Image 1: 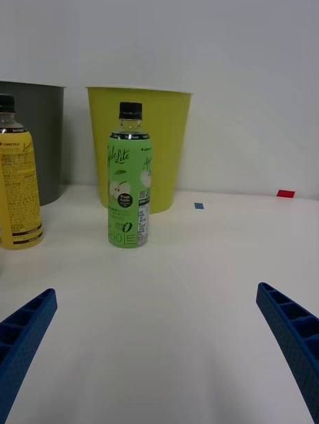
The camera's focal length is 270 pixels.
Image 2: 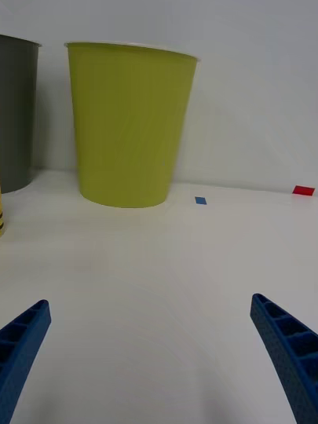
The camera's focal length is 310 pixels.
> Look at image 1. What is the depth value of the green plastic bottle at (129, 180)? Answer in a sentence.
It's roughly 14.6 in from the lens.
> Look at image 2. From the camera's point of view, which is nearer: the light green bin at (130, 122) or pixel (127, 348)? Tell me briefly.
Pixel (127, 348), I think.
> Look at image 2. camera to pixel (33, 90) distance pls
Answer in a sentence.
It's roughly 19.5 in from the lens.
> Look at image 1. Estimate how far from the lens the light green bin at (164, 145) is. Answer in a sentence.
I'd say 19.7 in.
